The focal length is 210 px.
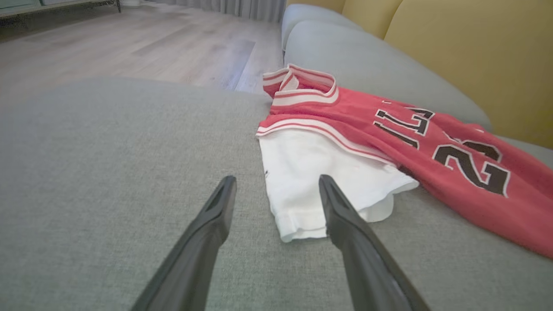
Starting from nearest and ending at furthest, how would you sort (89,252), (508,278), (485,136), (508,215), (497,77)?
(89,252)
(508,278)
(508,215)
(485,136)
(497,77)

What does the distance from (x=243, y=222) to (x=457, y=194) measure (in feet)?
0.609

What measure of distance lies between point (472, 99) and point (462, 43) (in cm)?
24.6

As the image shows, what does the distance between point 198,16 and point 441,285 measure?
3255 millimetres

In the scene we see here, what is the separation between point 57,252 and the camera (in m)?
0.119

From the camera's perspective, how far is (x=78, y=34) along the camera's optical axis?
144.1 centimetres

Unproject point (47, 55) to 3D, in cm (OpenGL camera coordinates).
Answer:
(-132.8, 63.8, -112.8)

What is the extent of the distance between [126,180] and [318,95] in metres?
0.213

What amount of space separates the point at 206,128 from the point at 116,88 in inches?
6.62

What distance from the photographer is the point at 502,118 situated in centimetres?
59.0

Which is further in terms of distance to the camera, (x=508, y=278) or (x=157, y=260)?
(x=508, y=278)

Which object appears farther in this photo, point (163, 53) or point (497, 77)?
point (163, 53)

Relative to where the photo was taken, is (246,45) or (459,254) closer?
(459,254)

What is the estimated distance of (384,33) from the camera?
1.364 m

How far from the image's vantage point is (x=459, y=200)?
0.181m

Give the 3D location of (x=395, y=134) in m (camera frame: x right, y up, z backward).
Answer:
(0.142, 0.038, -0.252)

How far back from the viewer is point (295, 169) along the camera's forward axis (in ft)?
0.602

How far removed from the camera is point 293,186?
17.0cm

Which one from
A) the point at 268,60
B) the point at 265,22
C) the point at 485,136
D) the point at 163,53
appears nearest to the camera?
the point at 485,136

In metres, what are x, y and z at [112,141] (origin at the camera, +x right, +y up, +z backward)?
(-0.157, 0.023, -0.196)

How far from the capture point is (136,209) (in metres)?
0.146

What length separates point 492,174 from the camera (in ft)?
0.746

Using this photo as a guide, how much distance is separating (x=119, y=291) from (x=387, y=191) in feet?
0.606
